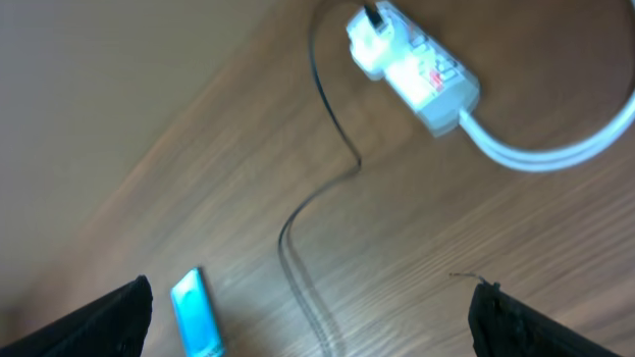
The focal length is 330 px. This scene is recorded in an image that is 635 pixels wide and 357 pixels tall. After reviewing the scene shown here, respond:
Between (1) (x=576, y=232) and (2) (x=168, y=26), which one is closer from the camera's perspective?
(1) (x=576, y=232)

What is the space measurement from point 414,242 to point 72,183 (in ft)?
2.400

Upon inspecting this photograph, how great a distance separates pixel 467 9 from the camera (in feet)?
1.322

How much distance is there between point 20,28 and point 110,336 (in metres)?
0.615

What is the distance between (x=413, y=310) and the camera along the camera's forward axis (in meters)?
0.344

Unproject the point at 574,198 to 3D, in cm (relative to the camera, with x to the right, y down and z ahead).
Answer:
(22.9, 1.8, 29.6)

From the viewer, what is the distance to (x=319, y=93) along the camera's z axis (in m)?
0.497

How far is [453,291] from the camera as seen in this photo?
329 mm

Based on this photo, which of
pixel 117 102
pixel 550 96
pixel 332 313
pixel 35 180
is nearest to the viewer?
pixel 550 96

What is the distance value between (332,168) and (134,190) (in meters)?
0.508

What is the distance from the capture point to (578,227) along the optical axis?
0.950 feet

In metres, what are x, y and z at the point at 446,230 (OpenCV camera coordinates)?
(0.135, 0.054, 0.347)

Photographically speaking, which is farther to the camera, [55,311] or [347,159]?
[55,311]

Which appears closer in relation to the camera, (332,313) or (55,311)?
(332,313)

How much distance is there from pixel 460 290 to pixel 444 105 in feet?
0.630

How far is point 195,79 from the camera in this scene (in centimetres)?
65.9

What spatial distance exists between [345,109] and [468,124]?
0.549 feet

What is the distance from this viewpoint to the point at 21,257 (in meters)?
0.802

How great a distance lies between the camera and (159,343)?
54.0cm

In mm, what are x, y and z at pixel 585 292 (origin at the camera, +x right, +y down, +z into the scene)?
(223, 94, 276)

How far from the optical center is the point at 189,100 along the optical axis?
0.687 metres

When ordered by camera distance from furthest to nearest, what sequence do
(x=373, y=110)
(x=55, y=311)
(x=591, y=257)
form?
(x=55, y=311)
(x=373, y=110)
(x=591, y=257)

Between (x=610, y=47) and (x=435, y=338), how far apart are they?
12.67 inches
